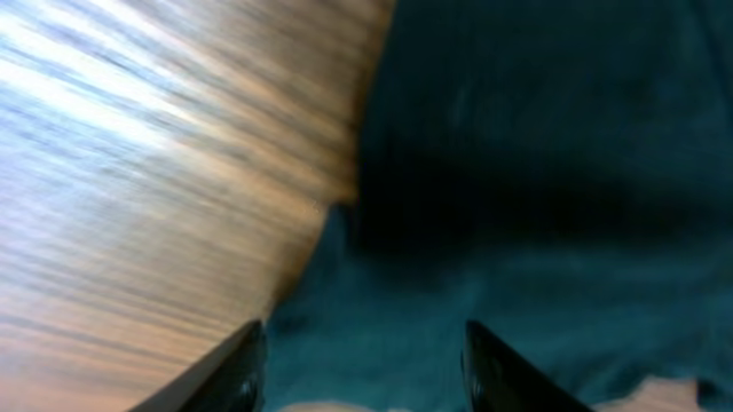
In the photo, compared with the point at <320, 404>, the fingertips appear higher.
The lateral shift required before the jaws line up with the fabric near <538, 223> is 0.043 metres to the right.
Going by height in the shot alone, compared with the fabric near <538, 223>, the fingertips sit lower.
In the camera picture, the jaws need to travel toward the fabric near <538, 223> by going up.
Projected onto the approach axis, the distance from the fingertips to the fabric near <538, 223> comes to 0.010 metres.
